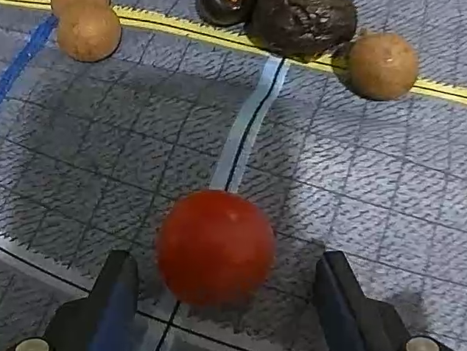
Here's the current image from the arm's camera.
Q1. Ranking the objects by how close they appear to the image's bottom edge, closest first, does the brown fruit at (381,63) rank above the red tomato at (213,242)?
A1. no

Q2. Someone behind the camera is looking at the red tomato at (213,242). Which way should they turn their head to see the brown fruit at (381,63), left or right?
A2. right

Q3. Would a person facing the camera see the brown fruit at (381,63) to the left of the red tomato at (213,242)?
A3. yes

